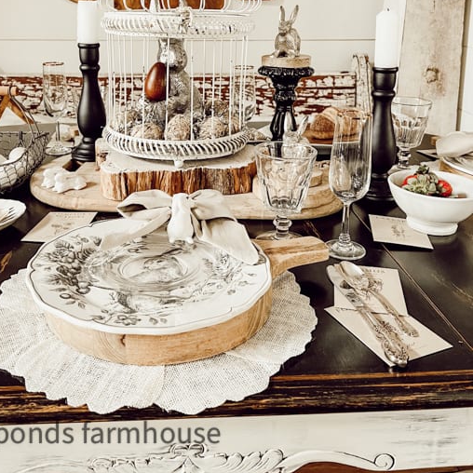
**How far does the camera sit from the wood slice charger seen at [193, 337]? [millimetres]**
910 mm

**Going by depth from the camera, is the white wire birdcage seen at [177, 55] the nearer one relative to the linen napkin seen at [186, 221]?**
No

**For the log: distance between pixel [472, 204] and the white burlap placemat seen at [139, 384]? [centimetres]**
56.8 cm

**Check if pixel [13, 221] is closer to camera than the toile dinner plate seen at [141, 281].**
No

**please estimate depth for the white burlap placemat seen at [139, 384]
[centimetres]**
88.2 cm

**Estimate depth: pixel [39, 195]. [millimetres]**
1374 mm

